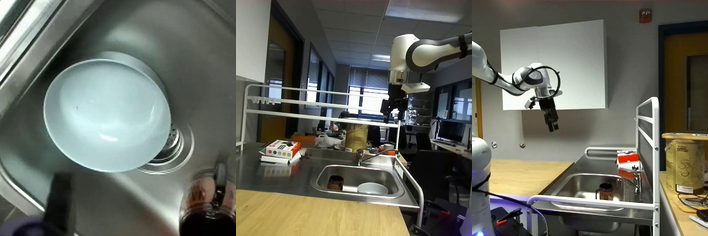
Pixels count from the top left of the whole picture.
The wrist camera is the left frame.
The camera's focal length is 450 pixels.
Operator: Which is the closer of the two, the spot at (34,17) or the mug at pixel (211,216)?
Robot: The spot at (34,17).
Operator: Which is the closer of the two, the spot at (18,28) or the black handle at pixel (220,182)?
Robot: The spot at (18,28).
Operator: how far apart the mug at pixel (211,216) and the black handle at pixel (220,182)
Round it. Say it as you would aloud.
Robot: Six centimetres.
Operator: I want to know how far the drain at pixel (175,143) is from the camera. Round it. Say it as you would aloud.
Robot: Seventy centimetres.
Operator: Not the pixel distance, the real one: how far is the spot at (18,28) from the sink at pixel (235,67)? Round it. Say it as you would aloud.
Robot: Thirty centimetres.
Operator: depth from camera for the sink at pixel (235,67)
Round it. Say it as you would aloud.
Robot: Sixty-three centimetres.
